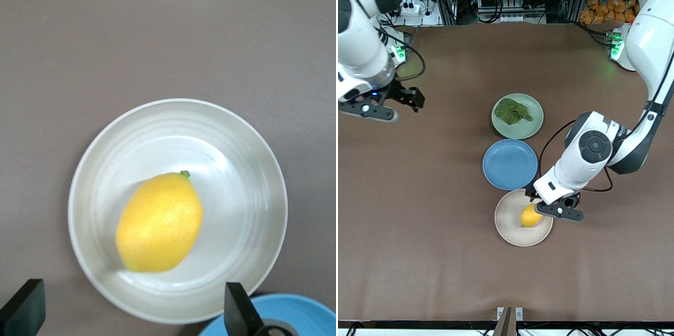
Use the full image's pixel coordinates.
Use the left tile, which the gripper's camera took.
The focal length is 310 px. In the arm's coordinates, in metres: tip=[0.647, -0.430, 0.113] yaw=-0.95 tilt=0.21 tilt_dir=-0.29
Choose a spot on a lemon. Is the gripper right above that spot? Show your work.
Lemon: pixel (160, 221)
Going straight down, the gripper lands at: (125, 266)
Error right in the picture ~ 0.024 m
Error up in the picture ~ 0.036 m
Picture right, in the arm's axes = (cos(yaw), sin(yaw)) = (cos(-0.95), sin(-0.95)) = (0.582, -0.813)
Picture up, in the arm's axes = (-sin(yaw), cos(yaw)) = (0.813, 0.582)
Move = error right * picture right + error up * picture up = 0.024 * (0.582, -0.813) + 0.036 * (0.813, 0.582) = (0.043, 0.001) m
New position = tip + move = (0.647, -0.430) + (0.043, 0.001) = (0.690, -0.429) m
Length of the move = sqrt(0.043**2 + 0.001**2) = 0.043 m
Lined up (within 0.02 m)? 0.043 >= 0.02, so no
